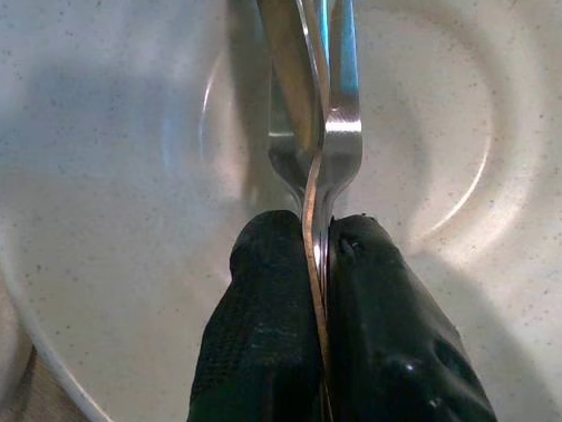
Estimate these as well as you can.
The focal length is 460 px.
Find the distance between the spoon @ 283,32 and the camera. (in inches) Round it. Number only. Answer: 4
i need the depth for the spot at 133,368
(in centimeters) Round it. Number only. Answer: 11
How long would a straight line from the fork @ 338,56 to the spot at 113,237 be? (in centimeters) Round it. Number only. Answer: 8
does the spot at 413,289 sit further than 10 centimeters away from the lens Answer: no
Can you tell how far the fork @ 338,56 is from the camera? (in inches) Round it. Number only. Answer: 4
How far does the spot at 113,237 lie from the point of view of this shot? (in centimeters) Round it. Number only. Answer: 12
